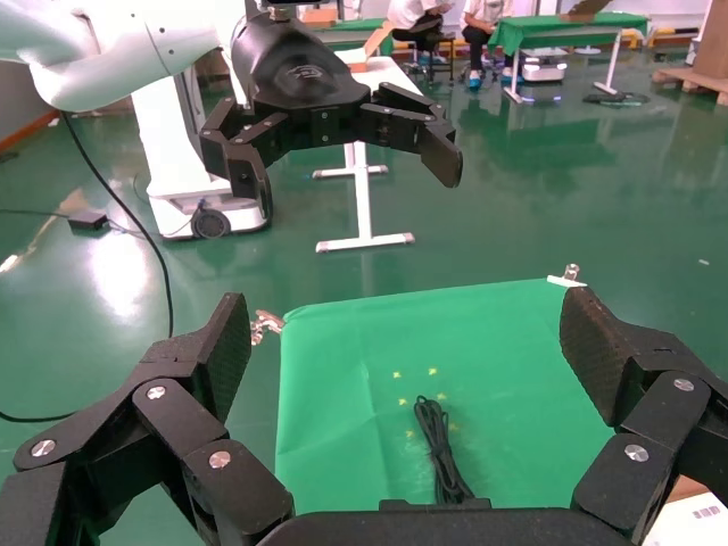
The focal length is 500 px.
the point at 437,226 camera range (cm): 136.0
range offset the point at 660,266 behind the point at 423,433 (cm): 38.8
the point at 126,303 distance from the point at 352,494 (cm): 73.8
the point at 412,432 z-depth (cm): 71.4
the point at 126,303 vs the point at 19,397 farther: point at 126,303
the point at 19,397 distance from the point at 412,432 (cm): 69.7
the point at 352,494 depth estimate (cm): 63.7
